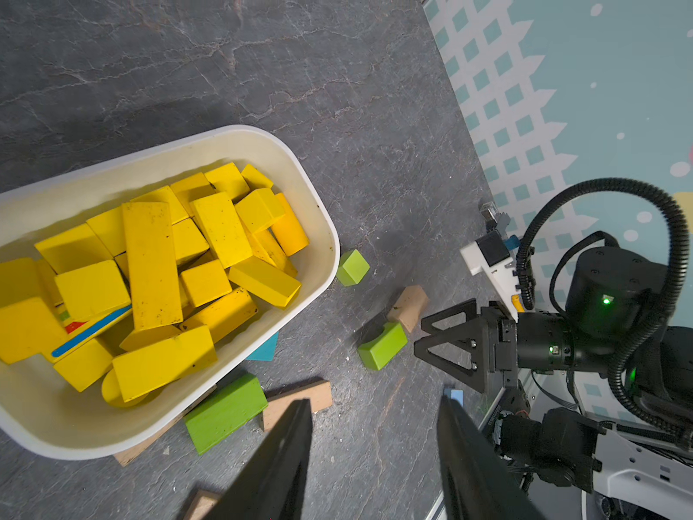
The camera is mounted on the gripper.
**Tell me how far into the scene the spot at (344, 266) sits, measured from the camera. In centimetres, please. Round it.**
about 34 centimetres

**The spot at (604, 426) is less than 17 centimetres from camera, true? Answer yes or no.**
no

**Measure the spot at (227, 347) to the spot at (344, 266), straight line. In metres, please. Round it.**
about 0.14 metres

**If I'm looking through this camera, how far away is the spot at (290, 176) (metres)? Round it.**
about 0.30 metres

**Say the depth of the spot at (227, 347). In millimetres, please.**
about 263 millimetres

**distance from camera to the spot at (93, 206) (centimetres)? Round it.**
about 24 centimetres

